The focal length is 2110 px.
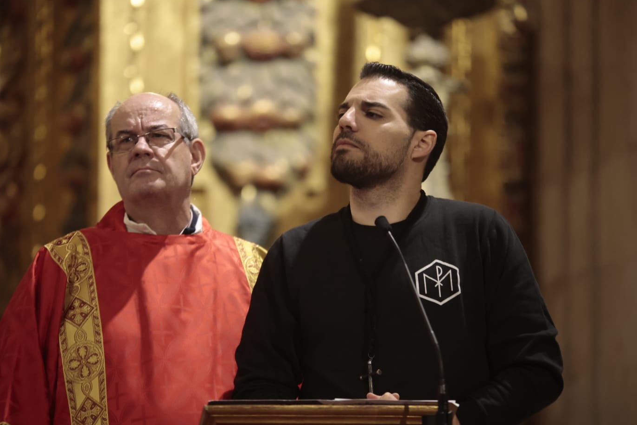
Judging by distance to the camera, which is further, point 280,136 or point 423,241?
point 280,136

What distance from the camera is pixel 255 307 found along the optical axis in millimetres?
5710

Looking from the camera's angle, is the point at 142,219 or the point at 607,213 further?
the point at 607,213

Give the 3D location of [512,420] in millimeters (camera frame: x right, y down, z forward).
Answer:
(468, 501, 5092)

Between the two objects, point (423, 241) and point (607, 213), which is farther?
point (607, 213)

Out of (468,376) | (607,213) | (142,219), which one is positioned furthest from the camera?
(607,213)

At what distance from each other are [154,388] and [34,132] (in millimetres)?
4931

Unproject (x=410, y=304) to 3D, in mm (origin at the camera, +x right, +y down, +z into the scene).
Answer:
(234, 234, 5395)

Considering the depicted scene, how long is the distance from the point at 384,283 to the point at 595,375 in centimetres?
461

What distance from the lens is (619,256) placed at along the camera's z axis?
9.95 m

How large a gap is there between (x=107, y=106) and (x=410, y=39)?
62.8 inches

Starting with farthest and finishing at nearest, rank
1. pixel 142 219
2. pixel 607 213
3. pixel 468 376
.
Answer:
pixel 607 213 → pixel 142 219 → pixel 468 376

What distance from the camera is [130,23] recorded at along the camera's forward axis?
1047 centimetres

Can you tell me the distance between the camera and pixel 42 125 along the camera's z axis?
431 inches

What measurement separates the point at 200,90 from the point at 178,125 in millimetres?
3951

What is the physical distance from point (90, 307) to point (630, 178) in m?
4.27

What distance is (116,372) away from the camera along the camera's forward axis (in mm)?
6252

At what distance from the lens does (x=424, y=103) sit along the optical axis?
18.8 feet

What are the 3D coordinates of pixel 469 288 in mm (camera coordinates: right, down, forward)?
(386, 195, 5388)

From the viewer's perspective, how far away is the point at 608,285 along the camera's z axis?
992 cm

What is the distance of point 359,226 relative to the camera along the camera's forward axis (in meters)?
5.70

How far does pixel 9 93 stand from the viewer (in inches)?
434

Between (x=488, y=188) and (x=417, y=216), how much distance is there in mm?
5388
